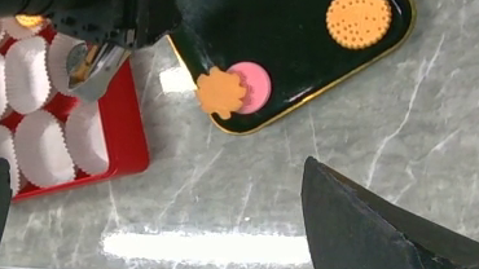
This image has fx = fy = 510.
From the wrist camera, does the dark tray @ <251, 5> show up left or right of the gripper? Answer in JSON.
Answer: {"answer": "right"}
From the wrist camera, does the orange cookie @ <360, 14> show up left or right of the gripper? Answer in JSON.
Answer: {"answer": "right"}
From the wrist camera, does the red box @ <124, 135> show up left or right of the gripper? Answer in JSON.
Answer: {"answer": "left"}
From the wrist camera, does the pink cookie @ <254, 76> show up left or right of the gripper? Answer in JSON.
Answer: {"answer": "right"}
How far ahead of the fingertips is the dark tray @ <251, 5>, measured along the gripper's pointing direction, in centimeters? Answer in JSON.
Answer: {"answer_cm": 27.4}
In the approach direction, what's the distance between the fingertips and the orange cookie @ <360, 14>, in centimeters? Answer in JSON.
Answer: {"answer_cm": 22.9}
